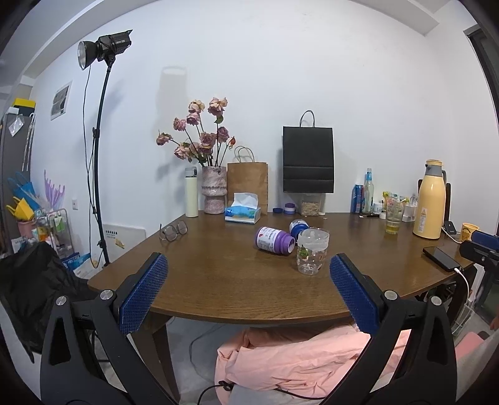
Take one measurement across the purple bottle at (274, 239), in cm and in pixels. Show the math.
Real size ≈ 6.1 cm
Edge pixels: (271, 252), (277, 229)
Size in pixels = √((277 − 271)² + (252 − 229)²) = 24 px
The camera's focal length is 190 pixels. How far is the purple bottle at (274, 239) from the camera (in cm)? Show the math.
Depth = focal length × real size / size in pixels = 190 × 6.1 / 24 = 48.3 cm
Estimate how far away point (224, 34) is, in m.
0.891
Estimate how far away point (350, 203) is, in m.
1.016
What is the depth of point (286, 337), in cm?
34.2
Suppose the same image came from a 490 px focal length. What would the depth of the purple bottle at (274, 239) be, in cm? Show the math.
Depth = focal length × real size / size in pixels = 490 × 6.1 / 24 = 124.5 cm
